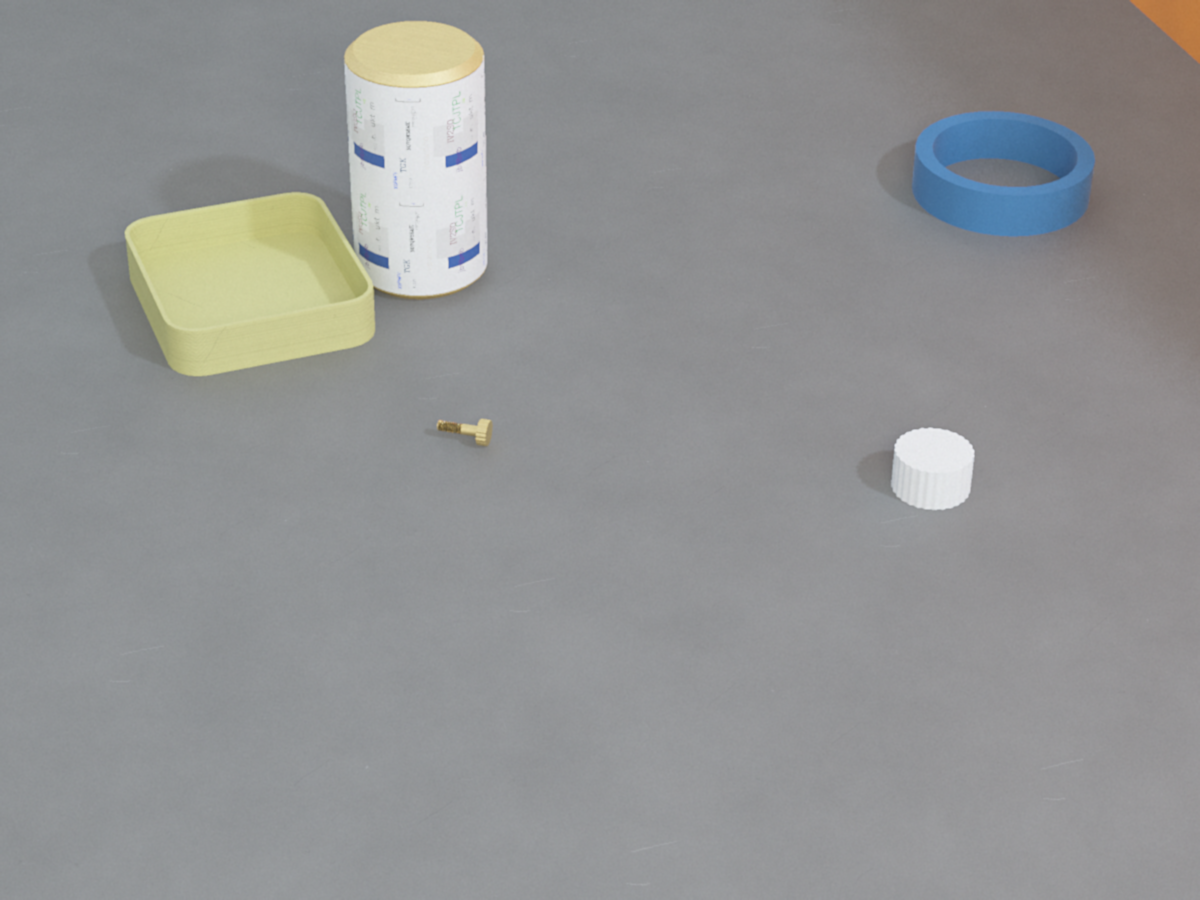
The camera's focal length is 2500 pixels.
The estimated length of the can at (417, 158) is 13.4cm.
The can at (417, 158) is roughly 6.5cm across.
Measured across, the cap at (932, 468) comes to 3.4cm.
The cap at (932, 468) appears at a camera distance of 108.4cm.
